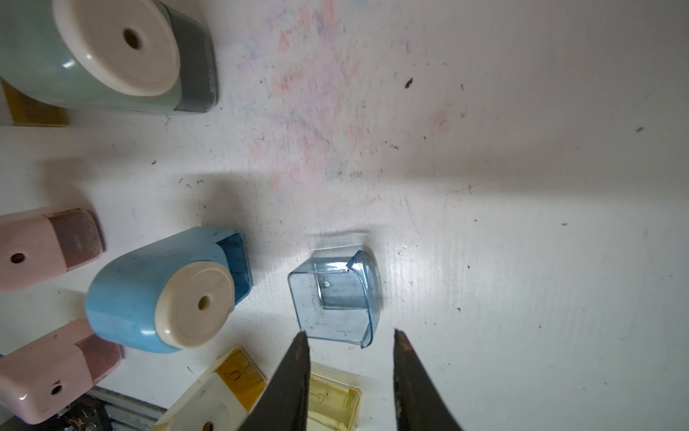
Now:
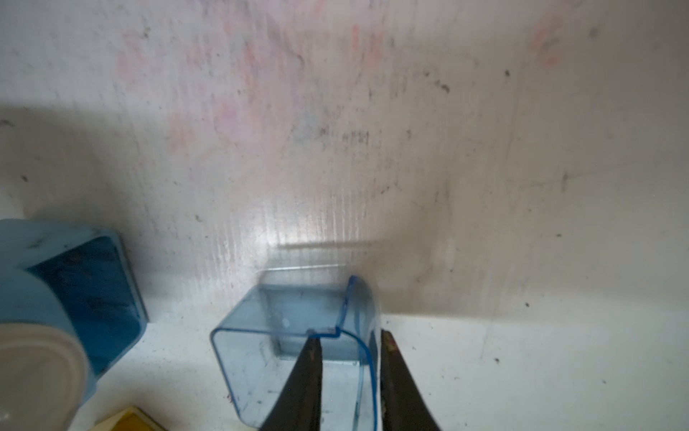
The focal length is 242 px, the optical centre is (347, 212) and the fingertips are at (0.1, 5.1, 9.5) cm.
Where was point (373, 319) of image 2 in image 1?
[373, 277]
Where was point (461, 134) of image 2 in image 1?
[407, 168]
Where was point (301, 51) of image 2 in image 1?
[328, 138]
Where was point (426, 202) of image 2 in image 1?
[395, 205]
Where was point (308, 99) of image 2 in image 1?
[332, 159]
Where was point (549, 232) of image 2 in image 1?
[469, 218]
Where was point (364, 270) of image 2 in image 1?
[366, 247]
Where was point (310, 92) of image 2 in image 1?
[333, 156]
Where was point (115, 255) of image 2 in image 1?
[240, 243]
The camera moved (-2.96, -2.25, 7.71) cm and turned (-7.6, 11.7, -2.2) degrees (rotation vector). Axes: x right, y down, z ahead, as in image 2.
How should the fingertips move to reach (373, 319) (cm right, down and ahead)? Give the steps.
Match in image 1: (373, 277)
Lens distortion: small
Corrected for the turn = (373, 277) rotated by (7.6, -11.7, 2.2) degrees = (321, 243)
Disparity in y = 243 - 319 = -76 px
Pixels from centre = 243 - 212 = 31 px
Depth = (focal length · move down - pixels from centre · move ahead) / disparity = (242 · (-2.25) - 31 · 7.71) / (-76) = (-544.5 - 239.01) / (-76) = -783.51 / (-76) = 10.3 cm
Right of the camera ≈ 1.1 cm
Down from the camera ≈ 4.2 cm
Offset = (right, down, depth) - fingertips = (1.1, 4.2, 10.3) - (0.1, 5.1, 9.5) = (1.0, -0.9, 0.8) cm
Between the fingers? maybe
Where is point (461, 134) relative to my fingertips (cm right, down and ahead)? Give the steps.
Match in image 1: (407, 168)
Lens distortion: small
Corrected for the turn = (407, 168) rotated by (7.6, -11.7, 2.2) degrees = (360, 137)
Disparity in x = 360 - 461 = -101 px
Pixels from centre = 360 - 347 = 13 px
Depth = (focal length · move right - pixels from centre · move ahead) / disparity = (242 · (-2.96) - 13 · 7.71) / (-101) = (-716.32 - 100.23) / (-101) = -816.55 / (-101) = 8.1 cm
Right of the camera ≈ 3.8 cm
Down from the camera ≈ -2.4 cm
Offset = (right, down, depth) - fingertips = (3.8, -2.4, 8.1) - (0.1, 5.1, 9.5) = (3.7, -7.5, -1.4) cm
Between the fingers? no
